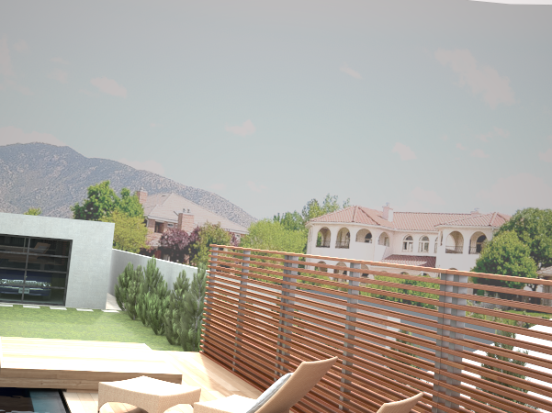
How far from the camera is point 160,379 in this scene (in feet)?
30.8

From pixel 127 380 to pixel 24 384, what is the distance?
4.04ft

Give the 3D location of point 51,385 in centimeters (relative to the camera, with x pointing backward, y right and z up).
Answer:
(-898, -245, -195)

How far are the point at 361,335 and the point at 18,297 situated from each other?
20.0m

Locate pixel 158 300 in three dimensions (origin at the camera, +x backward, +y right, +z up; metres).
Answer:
(-20.50, -2.95, -2.36)

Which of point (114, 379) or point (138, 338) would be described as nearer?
point (114, 379)

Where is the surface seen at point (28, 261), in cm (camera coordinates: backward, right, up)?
(-2561, -781, -172)

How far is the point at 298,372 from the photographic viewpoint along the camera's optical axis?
7.12 metres

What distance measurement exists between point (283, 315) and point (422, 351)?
3359 mm

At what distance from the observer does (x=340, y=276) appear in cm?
826

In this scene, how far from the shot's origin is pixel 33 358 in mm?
9610

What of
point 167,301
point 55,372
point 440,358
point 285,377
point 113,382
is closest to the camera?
point 440,358

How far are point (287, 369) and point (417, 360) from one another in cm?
310

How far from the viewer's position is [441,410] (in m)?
6.41

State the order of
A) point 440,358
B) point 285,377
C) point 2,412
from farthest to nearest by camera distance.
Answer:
1. point 2,412
2. point 285,377
3. point 440,358

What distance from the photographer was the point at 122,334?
782 inches

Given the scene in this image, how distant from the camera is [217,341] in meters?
12.5

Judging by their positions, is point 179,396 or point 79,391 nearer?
point 179,396

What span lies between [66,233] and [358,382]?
19.7m

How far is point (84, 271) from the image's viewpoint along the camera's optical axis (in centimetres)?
2604

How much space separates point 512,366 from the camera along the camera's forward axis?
5.54 meters

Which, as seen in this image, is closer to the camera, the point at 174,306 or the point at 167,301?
the point at 174,306

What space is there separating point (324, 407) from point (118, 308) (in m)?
19.1
